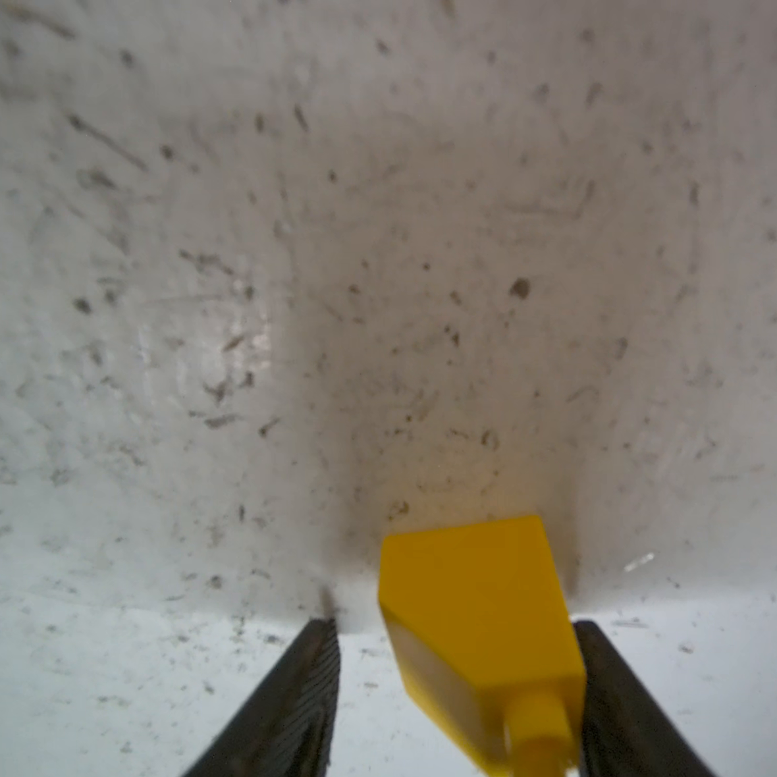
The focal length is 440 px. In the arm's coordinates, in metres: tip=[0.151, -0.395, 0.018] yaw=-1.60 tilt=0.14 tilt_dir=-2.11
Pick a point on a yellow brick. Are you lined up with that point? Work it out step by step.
Yellow brick: at (473, 602)
Going straight down, the gripper lands at: (453, 645)
Gap right in the picture: about 0.002 m
Gap up in the picture: about 0.027 m
Picture right, in the arm's axes = (cos(yaw), sin(yaw)) = (cos(-1.60), sin(-1.60)) = (-0.029, -1.000)
Picture up, in the arm's axes = (-sin(yaw), cos(yaw)) = (1.000, -0.029)
Move = gap right * picture right + gap up * picture up = 0.002 * (-0.029, -1.000) + 0.027 * (1.000, -0.029) = (0.027, -0.003) m
Target = tip + move = (0.151, -0.395) + (0.027, -0.003) = (0.178, -0.398) m
Length of the move = sqrt(0.027^2 + (-0.003)^2) = 0.027 m
Lined up (within 0.02 m)? 0.027 >= 0.02, so no
